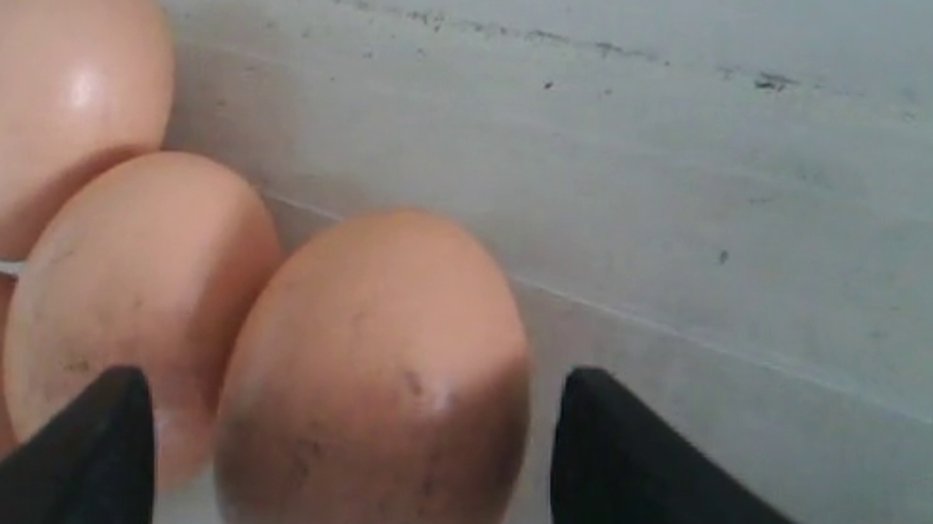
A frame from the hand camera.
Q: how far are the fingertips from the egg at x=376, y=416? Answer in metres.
about 0.009 metres
